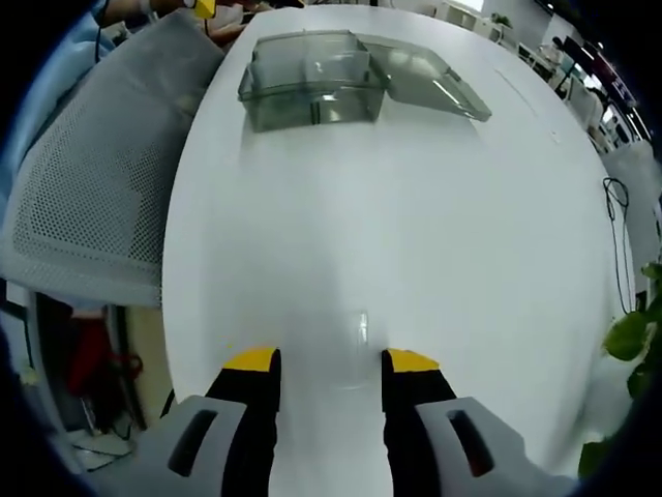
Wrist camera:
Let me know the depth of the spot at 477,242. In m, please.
0.141
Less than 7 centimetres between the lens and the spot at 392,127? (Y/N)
N
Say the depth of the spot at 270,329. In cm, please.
12.5
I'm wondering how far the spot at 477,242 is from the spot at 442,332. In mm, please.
73
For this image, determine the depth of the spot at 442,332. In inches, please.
4.9
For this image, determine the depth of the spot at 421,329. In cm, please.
12.5
